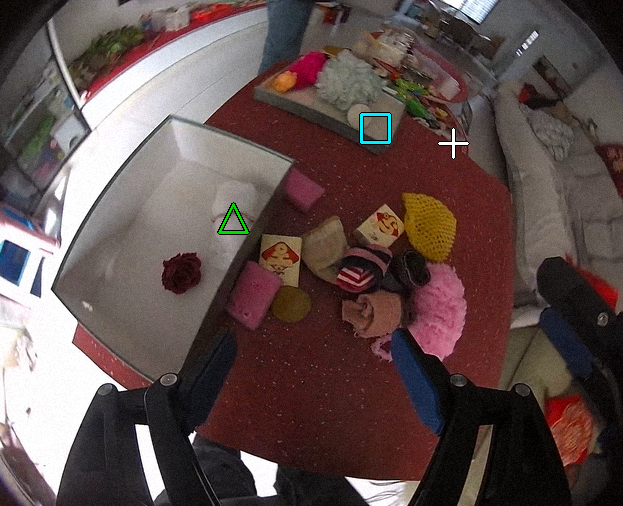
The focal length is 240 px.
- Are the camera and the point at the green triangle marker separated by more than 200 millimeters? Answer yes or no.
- yes
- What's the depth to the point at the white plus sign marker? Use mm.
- 746 millimeters
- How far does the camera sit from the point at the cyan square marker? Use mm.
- 451 millimeters
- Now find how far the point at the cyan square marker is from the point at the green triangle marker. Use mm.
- 361 millimeters
